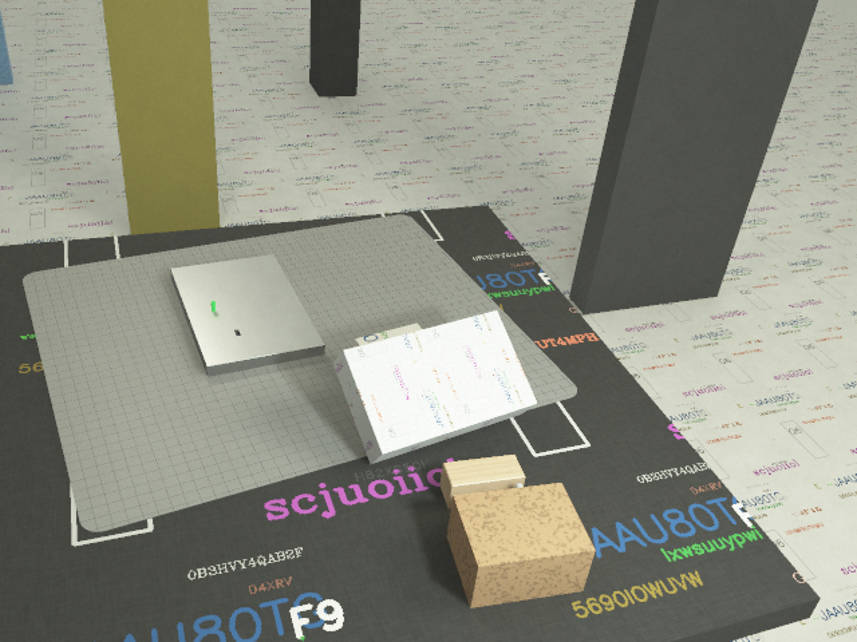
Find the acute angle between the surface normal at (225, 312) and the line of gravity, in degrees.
~0 deg
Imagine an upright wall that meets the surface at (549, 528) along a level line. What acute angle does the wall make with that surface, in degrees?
~90 deg
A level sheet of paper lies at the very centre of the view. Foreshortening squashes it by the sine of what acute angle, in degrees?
~35 deg
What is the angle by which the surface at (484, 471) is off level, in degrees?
~0 deg
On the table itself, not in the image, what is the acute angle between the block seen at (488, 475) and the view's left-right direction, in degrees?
~15 deg
